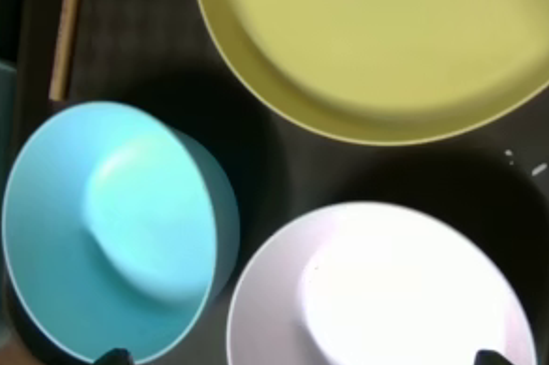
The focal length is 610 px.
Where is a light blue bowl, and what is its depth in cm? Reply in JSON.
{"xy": [120, 212], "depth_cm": 32.4}
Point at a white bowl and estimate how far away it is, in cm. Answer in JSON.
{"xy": [373, 302], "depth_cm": 27.1}
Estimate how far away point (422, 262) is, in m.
0.258
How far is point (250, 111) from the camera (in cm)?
29.6
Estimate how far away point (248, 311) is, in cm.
26.0
